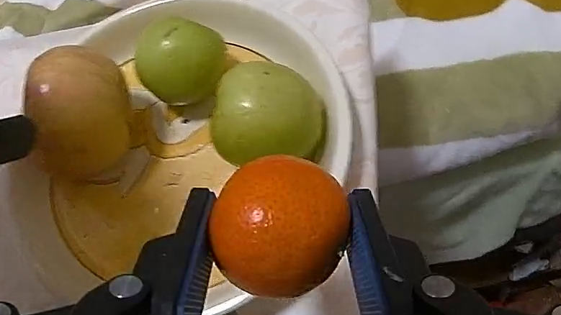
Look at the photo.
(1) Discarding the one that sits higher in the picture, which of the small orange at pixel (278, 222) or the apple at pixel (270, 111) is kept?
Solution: The small orange.
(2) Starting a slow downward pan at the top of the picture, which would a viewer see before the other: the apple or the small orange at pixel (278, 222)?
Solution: The apple.
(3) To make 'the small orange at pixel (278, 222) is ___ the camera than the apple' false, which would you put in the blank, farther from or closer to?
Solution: Farther from.
